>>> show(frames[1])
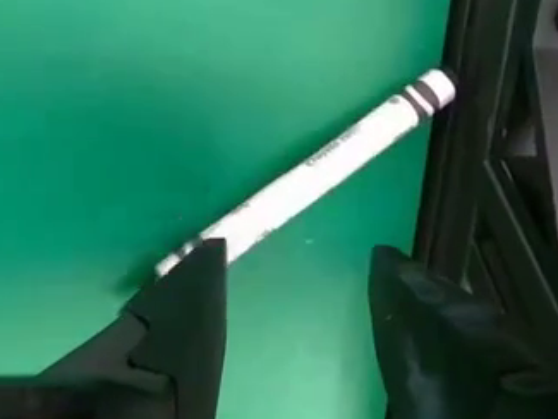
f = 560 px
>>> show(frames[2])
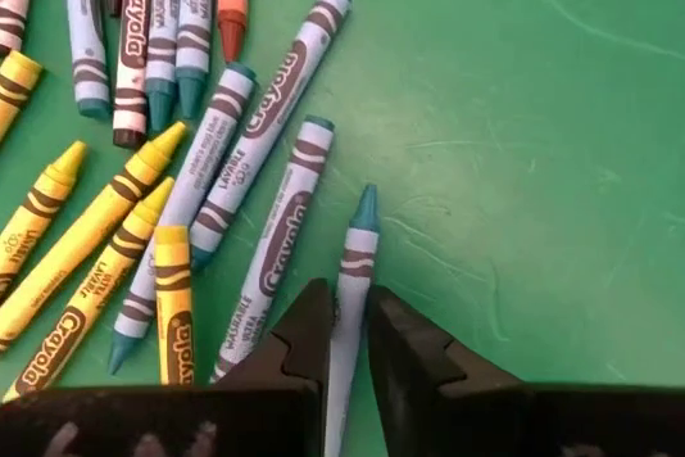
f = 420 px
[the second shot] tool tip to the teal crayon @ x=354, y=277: 9 mm
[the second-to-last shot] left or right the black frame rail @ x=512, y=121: right
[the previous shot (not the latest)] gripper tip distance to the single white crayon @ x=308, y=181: 20 mm
